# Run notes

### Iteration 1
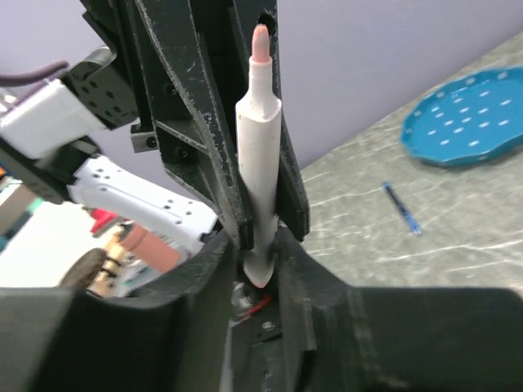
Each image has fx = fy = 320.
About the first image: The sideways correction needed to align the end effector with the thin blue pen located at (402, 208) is 19.5 centimetres to the right.

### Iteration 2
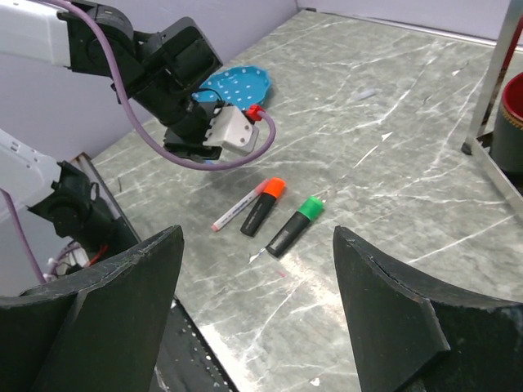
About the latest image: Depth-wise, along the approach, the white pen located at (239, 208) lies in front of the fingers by 23.7 centimetres.
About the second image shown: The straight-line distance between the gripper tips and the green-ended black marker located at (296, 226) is 31.7 centimetres.
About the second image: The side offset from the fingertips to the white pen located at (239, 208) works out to 4.3 centimetres to the left.
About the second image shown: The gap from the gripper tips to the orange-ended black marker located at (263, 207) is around 35.2 centimetres.
